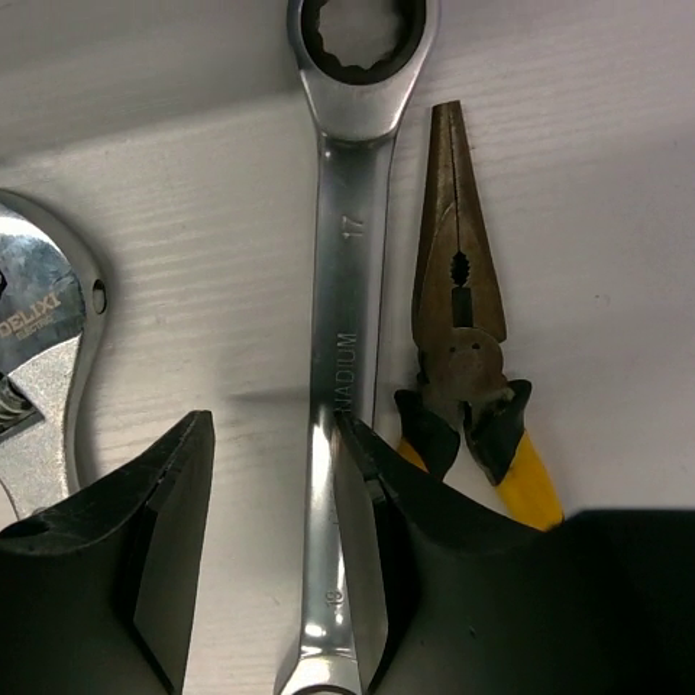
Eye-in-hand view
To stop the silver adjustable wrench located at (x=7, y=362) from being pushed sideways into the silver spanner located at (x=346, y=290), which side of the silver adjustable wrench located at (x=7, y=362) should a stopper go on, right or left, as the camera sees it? right
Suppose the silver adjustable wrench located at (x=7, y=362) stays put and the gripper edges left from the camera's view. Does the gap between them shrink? yes
